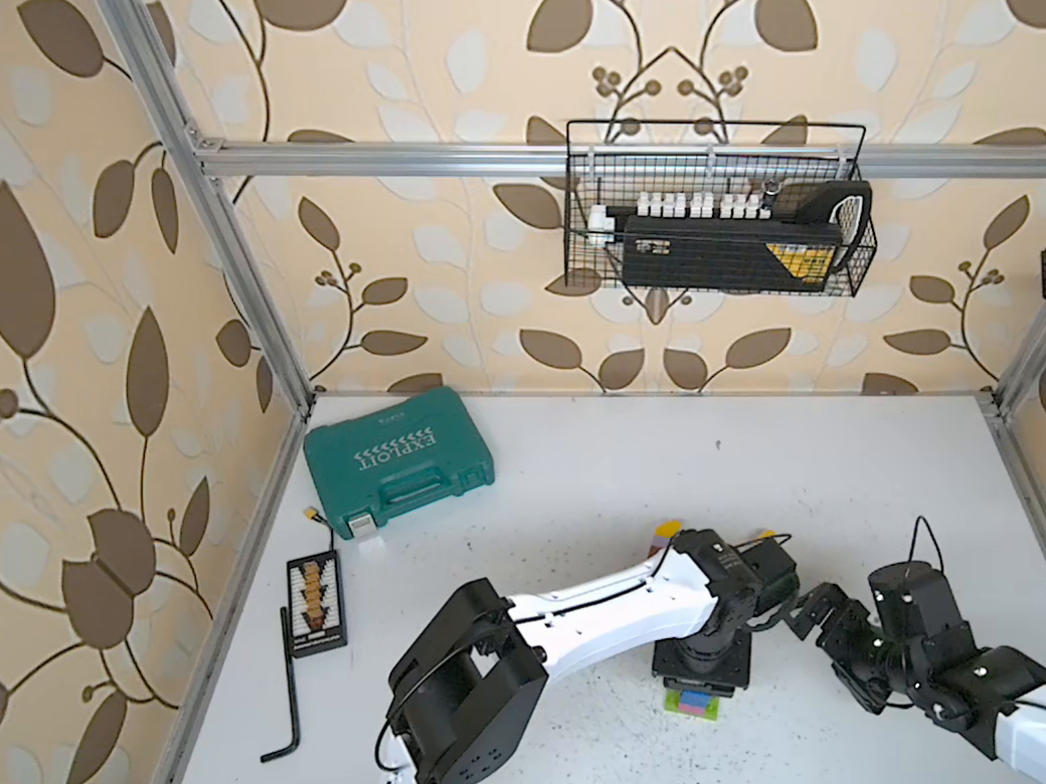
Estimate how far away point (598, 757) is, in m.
0.86
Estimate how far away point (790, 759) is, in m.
0.86
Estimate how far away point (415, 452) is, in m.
1.09
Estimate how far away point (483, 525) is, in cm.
107.2
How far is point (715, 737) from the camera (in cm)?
88.0
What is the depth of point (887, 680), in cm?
70.0
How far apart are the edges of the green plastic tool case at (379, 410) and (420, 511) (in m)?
0.18
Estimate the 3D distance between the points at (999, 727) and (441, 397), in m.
0.89
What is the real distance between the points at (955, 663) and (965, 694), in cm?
5.7
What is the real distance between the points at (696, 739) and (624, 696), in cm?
10.1
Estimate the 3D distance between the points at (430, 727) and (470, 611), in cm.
8.4
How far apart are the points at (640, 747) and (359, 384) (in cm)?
76.3
